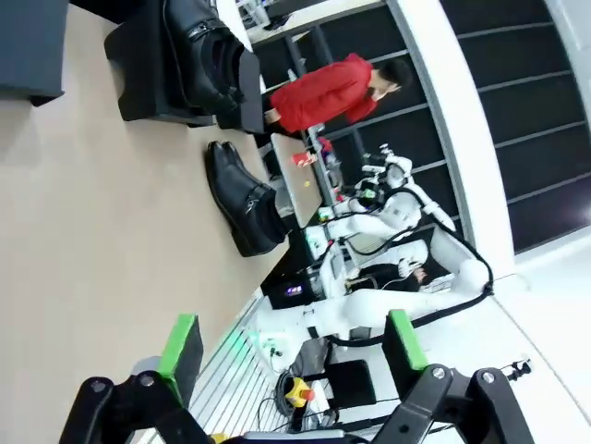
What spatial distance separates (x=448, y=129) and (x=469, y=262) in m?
4.024

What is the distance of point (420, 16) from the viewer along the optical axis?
3.912 meters

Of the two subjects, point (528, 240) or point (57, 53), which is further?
point (528, 240)

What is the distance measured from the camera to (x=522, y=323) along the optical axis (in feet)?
10.349

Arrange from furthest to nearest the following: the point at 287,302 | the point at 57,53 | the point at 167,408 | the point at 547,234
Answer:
1. the point at 547,234
2. the point at 287,302
3. the point at 57,53
4. the point at 167,408

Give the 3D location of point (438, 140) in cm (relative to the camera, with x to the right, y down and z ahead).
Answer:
(212.6, -129.4, 456.4)

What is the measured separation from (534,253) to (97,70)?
5.677m

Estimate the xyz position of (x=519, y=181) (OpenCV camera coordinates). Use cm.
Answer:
(334.8, -67.9, 419.5)

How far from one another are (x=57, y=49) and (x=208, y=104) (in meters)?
0.270

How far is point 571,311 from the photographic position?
2.792 m

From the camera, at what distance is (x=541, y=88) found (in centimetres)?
370.9

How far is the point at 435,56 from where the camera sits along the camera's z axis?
13.224 ft

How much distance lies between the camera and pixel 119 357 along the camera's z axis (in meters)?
0.325

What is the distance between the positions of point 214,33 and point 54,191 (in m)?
0.330

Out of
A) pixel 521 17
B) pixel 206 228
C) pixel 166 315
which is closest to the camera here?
pixel 166 315

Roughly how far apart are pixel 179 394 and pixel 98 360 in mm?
267

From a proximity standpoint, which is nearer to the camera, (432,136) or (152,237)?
(152,237)

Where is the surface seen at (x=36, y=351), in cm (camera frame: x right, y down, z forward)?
(-23.5, 11.3, 22.4)

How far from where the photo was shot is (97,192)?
368mm

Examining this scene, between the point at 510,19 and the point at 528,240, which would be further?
the point at 528,240

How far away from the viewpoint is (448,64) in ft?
13.174

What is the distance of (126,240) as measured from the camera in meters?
0.401

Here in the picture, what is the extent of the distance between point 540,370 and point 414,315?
2703 millimetres
